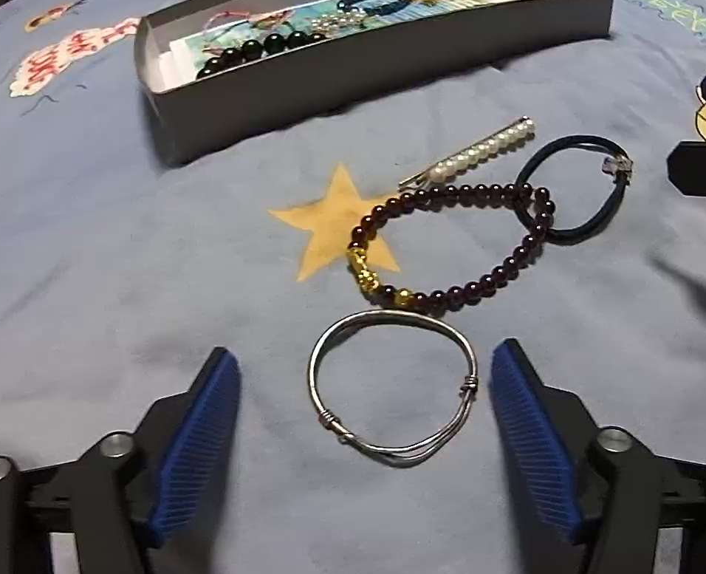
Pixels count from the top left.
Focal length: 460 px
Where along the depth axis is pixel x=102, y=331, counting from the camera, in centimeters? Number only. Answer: 12.9
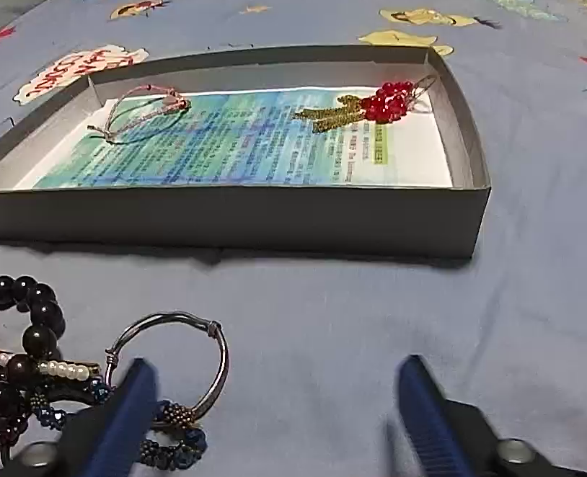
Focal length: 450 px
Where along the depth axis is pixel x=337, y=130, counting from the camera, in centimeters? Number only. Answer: 27.6
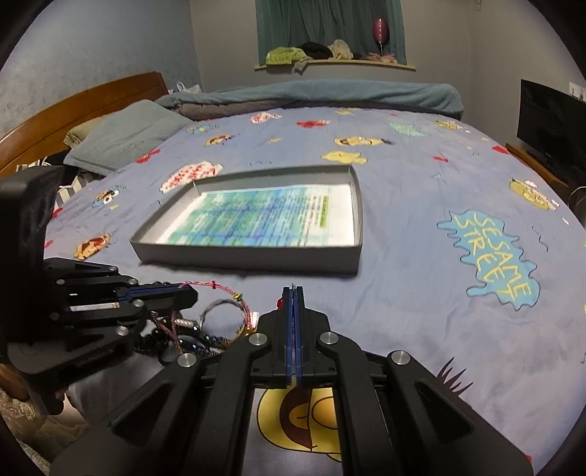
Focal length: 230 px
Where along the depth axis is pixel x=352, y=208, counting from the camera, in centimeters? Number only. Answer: 28.8
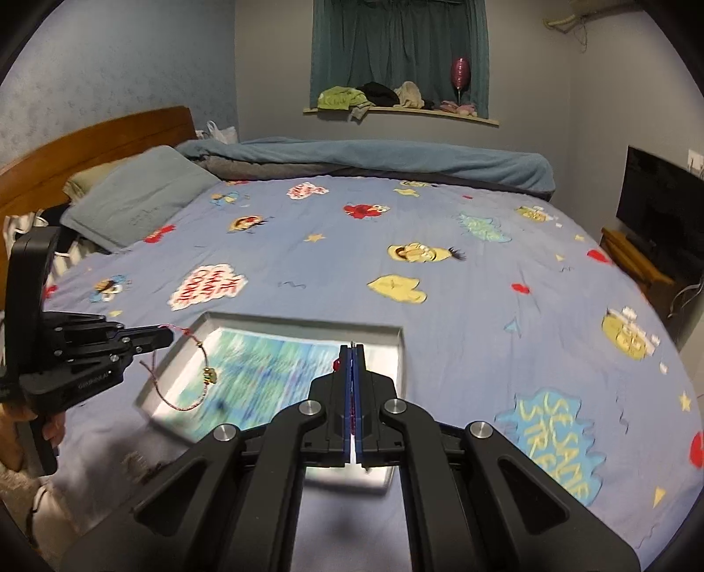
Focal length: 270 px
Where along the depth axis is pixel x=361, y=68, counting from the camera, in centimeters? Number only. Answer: 201.7
